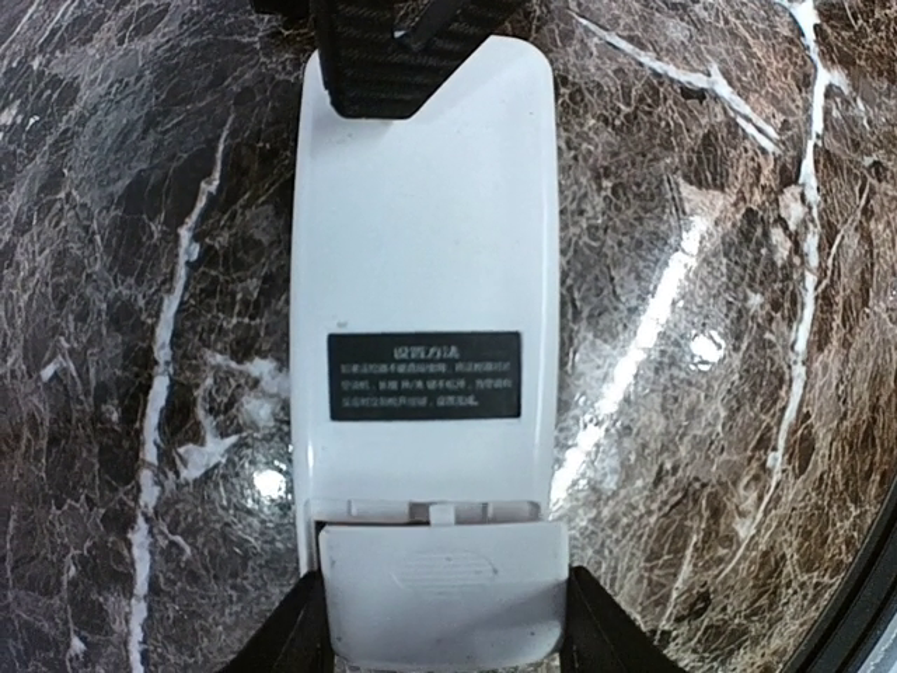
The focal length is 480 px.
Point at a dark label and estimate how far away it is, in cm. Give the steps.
Location: (435, 375)
Edges: (330, 376), (520, 376)
Size in the image = 520 - 330 = 190 px
True size ≈ 3.7 cm
Depth = focal length · true size / size in the image = 480 · 3.7 / 190 = 9.3 cm
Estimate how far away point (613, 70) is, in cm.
11.0
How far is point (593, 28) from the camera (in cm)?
11.0
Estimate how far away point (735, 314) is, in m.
0.111
